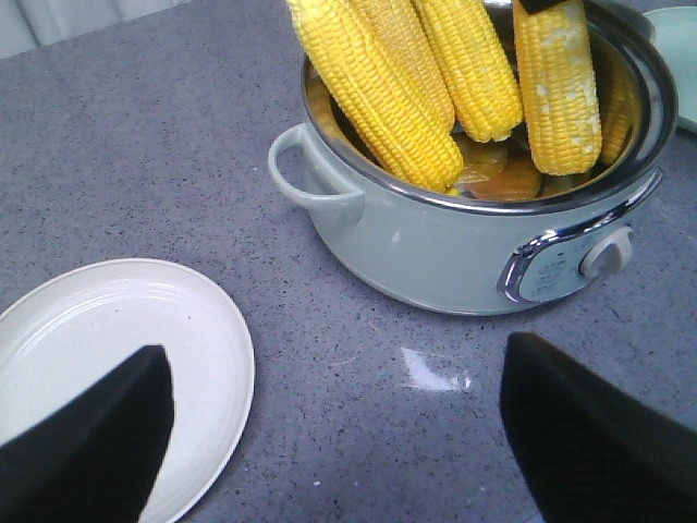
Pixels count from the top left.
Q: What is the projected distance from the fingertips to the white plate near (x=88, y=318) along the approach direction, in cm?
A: Still 25 cm.
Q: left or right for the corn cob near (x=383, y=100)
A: Hmm, right.
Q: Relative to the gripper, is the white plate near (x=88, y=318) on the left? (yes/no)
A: Yes
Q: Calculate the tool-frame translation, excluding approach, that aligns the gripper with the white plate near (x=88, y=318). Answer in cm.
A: Shift 18 cm left and 13 cm down.
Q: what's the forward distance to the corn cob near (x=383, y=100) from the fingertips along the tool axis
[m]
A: Looks like 0.26 m.
